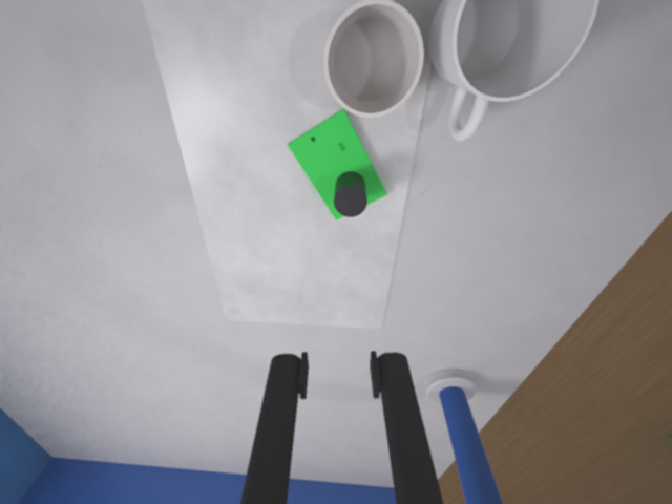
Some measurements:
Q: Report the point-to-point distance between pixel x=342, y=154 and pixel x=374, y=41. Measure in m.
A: 0.100
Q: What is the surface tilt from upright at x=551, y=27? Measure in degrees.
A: 3
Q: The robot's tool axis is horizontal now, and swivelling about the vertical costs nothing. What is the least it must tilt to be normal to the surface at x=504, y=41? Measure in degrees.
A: 90
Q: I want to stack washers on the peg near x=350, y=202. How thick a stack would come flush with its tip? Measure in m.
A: 0.043
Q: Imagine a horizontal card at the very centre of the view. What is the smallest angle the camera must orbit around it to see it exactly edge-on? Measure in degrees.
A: 55
